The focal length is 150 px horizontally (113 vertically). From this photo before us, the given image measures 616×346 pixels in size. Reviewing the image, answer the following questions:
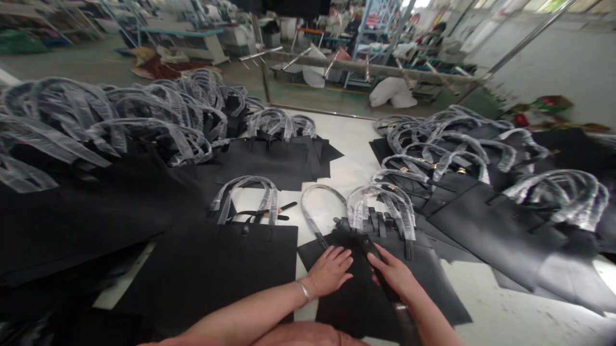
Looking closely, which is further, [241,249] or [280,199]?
[280,199]

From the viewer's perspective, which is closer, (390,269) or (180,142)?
(390,269)

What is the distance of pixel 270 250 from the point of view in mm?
448

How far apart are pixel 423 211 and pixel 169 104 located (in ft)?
3.315

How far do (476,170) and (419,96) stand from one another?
340.5cm

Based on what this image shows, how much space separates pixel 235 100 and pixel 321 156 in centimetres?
64.3

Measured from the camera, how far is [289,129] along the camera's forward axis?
0.679 meters

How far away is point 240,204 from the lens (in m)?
0.542

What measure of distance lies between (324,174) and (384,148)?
16.53 inches

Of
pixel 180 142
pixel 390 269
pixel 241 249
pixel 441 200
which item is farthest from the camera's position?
pixel 441 200

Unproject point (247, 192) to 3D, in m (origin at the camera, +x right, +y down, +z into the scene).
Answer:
(-0.242, 0.091, 0.590)

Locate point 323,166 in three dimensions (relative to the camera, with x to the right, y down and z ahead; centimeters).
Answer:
(6.2, -5.2, 67.7)

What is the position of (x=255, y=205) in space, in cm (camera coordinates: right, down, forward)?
(-19.1, 14.4, 53.7)

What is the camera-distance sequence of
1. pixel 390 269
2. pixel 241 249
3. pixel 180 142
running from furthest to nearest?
pixel 180 142 > pixel 241 249 > pixel 390 269

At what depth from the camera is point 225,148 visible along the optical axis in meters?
0.661

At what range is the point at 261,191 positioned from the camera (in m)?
0.592

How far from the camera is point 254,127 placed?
699 mm

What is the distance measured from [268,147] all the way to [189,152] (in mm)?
282

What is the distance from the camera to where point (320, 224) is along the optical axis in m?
0.517

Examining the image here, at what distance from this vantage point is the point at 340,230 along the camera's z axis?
0.495 m

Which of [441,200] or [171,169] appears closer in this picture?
[171,169]

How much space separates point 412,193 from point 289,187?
0.486 m

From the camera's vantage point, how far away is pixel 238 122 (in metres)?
0.797
